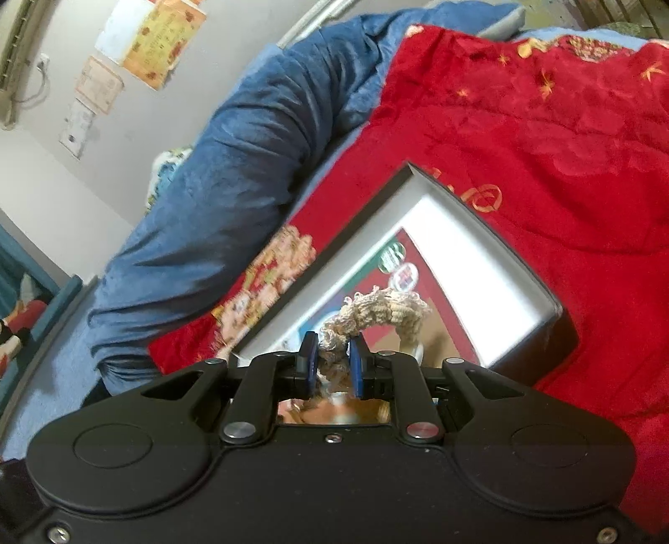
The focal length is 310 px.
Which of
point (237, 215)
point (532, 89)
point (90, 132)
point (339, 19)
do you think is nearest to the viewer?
point (532, 89)

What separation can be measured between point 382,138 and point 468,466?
0.508 meters

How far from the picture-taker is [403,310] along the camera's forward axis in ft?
0.426

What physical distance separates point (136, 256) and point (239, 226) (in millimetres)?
290

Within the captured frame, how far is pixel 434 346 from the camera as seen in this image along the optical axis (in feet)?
0.606

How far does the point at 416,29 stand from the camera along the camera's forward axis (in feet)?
1.540

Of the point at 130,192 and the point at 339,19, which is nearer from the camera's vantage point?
the point at 339,19

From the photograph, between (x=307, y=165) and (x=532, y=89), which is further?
(x=307, y=165)

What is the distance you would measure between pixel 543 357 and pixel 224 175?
0.655 metres

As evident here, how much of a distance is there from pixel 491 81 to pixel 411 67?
0.224m

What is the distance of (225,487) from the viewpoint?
3.9cm

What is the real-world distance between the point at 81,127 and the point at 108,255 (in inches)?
26.37

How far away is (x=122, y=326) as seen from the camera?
25.45 inches

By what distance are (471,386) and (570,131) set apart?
224mm

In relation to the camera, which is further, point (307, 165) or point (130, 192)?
point (130, 192)

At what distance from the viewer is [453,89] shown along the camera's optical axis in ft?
1.201

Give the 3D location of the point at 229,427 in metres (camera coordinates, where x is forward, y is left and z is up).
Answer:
(0.055, 0.021, -0.034)

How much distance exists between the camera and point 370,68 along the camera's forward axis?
653 mm

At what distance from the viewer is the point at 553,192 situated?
0.171 metres

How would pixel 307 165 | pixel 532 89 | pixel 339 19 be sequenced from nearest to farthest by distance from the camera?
pixel 532 89
pixel 307 165
pixel 339 19

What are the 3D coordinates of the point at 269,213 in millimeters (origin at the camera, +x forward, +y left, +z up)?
(717, 148, 116)

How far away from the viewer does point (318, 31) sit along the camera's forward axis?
0.634 meters

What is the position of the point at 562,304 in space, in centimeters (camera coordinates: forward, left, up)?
(9.7, -9.0, -1.6)
